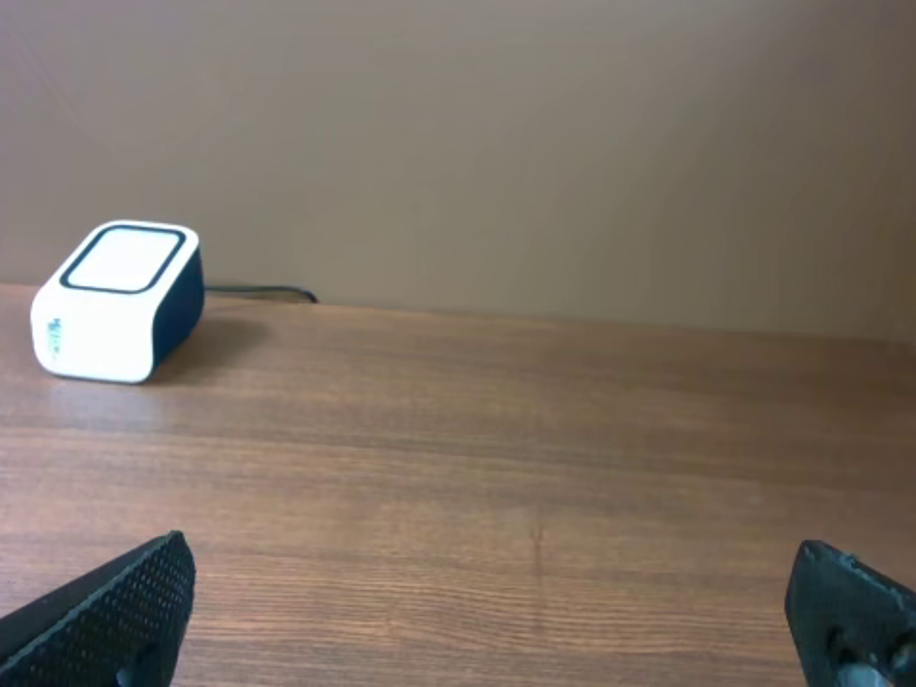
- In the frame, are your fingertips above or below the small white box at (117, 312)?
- In the frame, the fingertips are below the small white box at (117, 312).
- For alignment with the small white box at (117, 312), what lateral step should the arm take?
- Just about 27.1 cm left.
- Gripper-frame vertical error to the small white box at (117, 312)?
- You'd move 9.3 cm down.
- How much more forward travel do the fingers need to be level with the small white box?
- 33.7 cm forward.
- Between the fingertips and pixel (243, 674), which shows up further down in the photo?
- In the photo, pixel (243, 674) appears further down.
